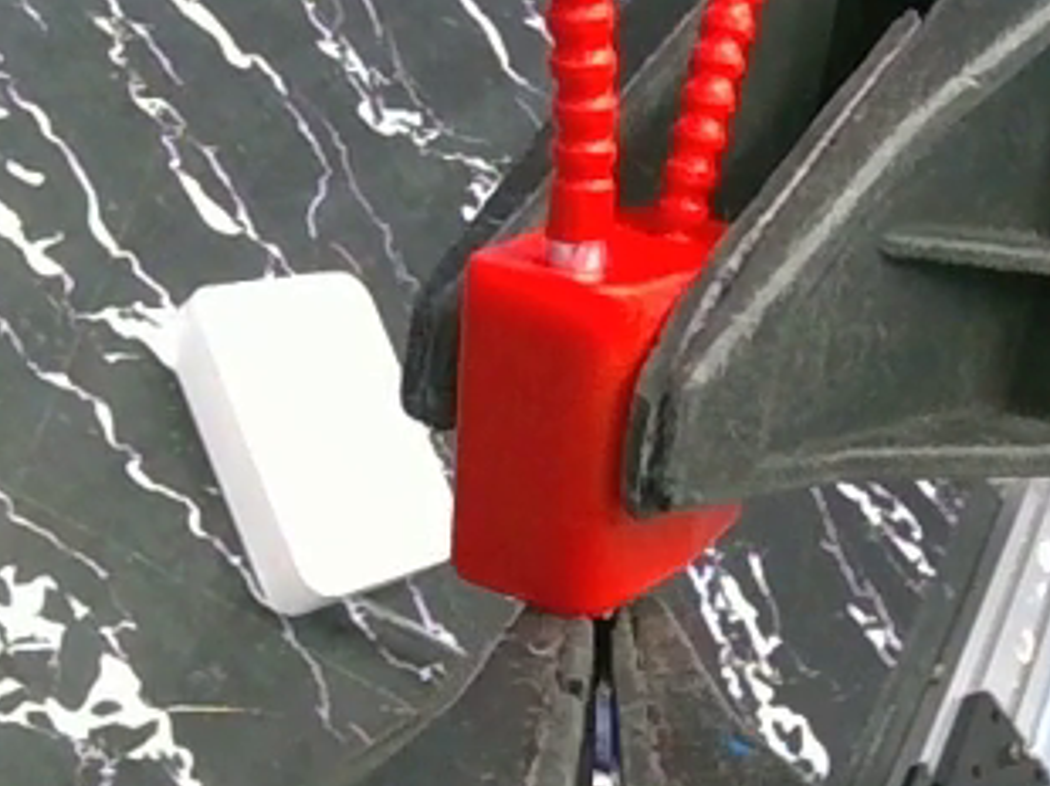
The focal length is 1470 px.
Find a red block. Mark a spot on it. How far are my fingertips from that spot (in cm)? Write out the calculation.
Where the fingertips would meet: at (596, 619), depth: about 14.9 cm
Red block: at (553, 547), depth: about 13.0 cm
Ahead = object depth - fingertip depth = 13.0 - 14.9 = -1.9 cm
Right of the fingertips: about -0.4 cm
Down from the fingertips: about -0.9 cm
Distance = sqrt(ahead^2 + right^2 + down^2) = sqrt((-1.9)^2 + (-0.4)^2 + (-0.9)^2) = 2.1 cm
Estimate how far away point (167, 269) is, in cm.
47.2
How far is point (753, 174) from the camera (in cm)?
17.1
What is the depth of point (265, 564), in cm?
44.7
